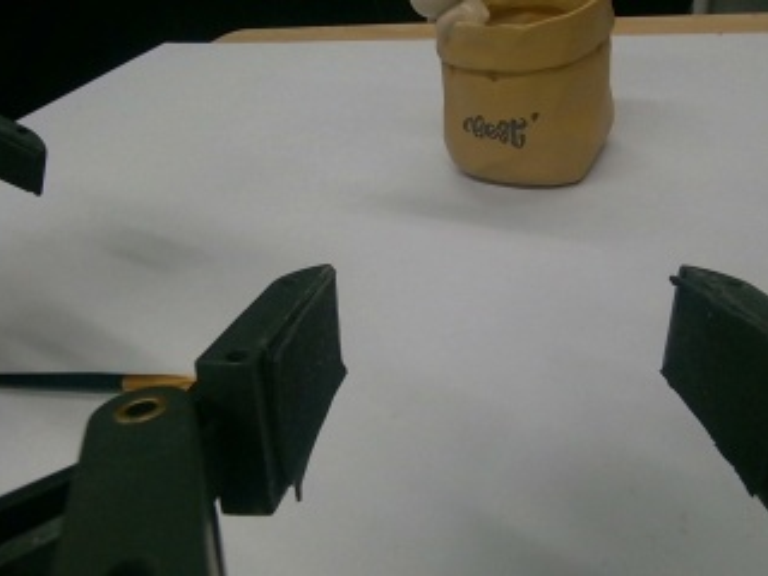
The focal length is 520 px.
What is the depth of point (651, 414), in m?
0.157
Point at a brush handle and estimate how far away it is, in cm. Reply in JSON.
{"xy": [37, 382], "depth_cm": 21.6}
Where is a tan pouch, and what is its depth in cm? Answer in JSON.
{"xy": [529, 102], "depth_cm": 22.0}
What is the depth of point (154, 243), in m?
0.288
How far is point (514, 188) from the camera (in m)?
0.258
